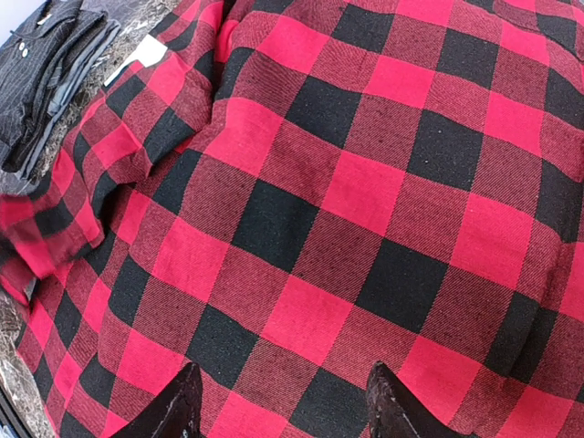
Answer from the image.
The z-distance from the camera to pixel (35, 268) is 0.210 meters.
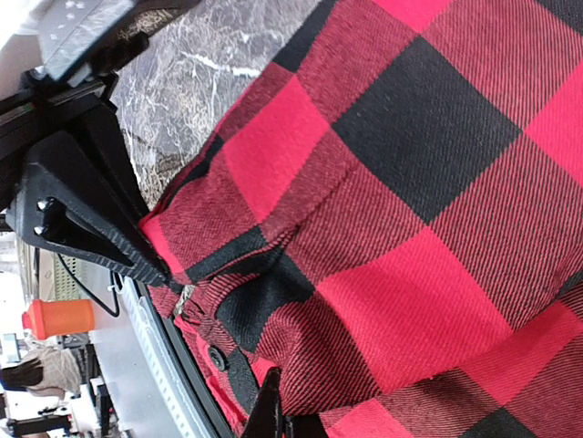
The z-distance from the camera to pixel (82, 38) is 0.062 meters.
